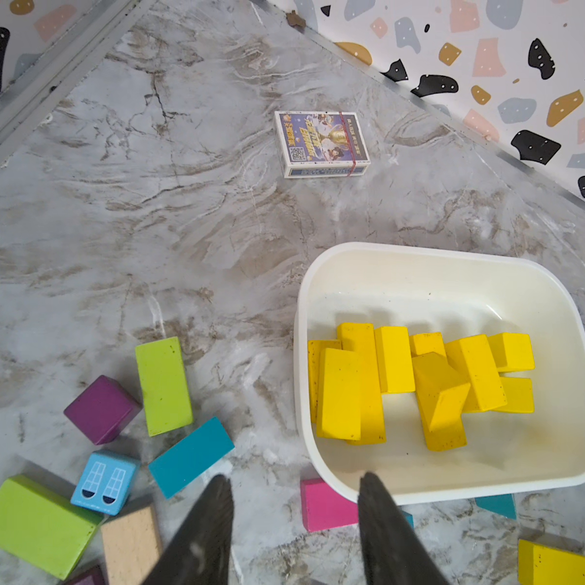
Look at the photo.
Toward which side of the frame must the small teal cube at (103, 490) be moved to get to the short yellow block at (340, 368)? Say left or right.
right
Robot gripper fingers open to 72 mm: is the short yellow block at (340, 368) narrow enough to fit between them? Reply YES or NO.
YES
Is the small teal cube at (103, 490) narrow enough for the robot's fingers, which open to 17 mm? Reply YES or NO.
NO
